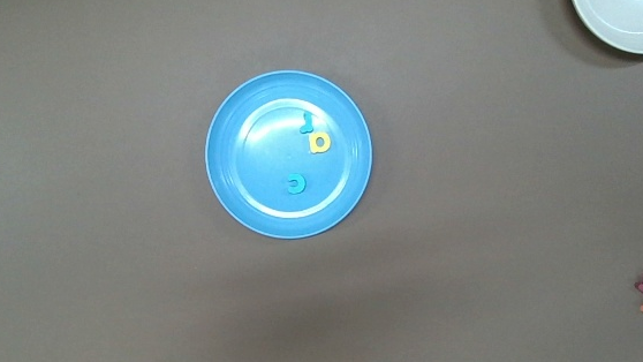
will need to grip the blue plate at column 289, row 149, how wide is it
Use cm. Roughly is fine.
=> About 20 cm.
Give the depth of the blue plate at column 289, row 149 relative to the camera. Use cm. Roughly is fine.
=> Its depth is about 55 cm.
